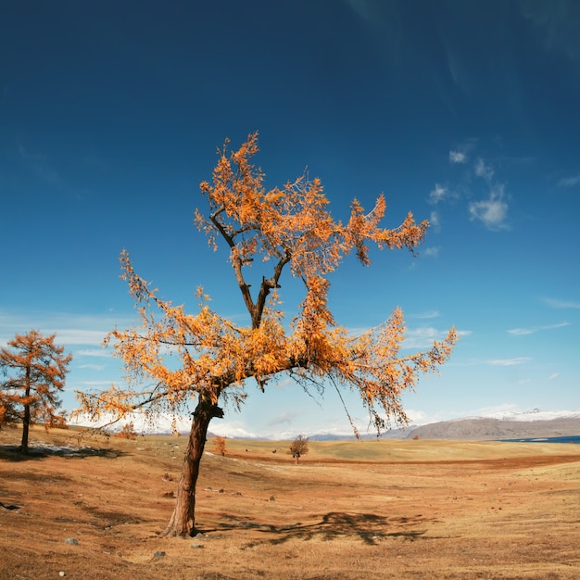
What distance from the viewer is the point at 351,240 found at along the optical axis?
15578mm

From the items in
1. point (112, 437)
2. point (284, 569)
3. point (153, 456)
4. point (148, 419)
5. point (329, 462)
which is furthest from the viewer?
point (329, 462)

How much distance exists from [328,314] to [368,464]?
213 feet

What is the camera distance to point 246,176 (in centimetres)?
1578

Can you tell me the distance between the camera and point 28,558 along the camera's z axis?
9062mm

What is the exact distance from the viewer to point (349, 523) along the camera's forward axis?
63.3ft

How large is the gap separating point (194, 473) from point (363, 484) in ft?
103

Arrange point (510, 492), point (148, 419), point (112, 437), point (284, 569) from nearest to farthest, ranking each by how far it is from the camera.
point (284, 569) → point (148, 419) → point (510, 492) → point (112, 437)

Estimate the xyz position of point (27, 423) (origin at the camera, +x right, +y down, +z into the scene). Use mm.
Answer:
(-20924, 10665, 36375)

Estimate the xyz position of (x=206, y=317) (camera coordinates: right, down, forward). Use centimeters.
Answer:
(-245, 80, 1336)

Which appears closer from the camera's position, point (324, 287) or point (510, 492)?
point (324, 287)

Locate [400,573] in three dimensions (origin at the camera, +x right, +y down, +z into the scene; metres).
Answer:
(2.57, 6.57, 10.60)

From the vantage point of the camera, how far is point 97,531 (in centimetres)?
1578

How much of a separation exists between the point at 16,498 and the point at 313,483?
2710cm

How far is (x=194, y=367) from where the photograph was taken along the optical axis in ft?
42.2

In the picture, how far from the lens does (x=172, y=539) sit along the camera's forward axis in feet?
46.3

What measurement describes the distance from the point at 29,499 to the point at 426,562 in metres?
18.4

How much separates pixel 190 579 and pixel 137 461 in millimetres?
34298

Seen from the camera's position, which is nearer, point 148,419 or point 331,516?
point 148,419

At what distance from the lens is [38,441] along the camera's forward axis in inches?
1687

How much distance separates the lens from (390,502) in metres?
28.8

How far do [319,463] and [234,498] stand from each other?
4453cm

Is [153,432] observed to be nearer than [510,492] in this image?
Yes
